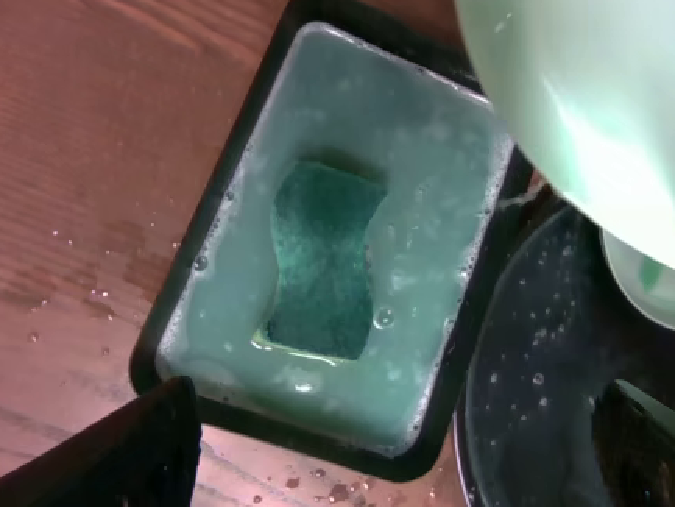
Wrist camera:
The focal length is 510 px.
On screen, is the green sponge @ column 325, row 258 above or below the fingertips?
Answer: above
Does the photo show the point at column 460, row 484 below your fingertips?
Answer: yes
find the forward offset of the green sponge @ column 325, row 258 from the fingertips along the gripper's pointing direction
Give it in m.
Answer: 0.21
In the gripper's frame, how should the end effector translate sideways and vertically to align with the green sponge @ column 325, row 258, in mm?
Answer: 45 to the left, then 85 down
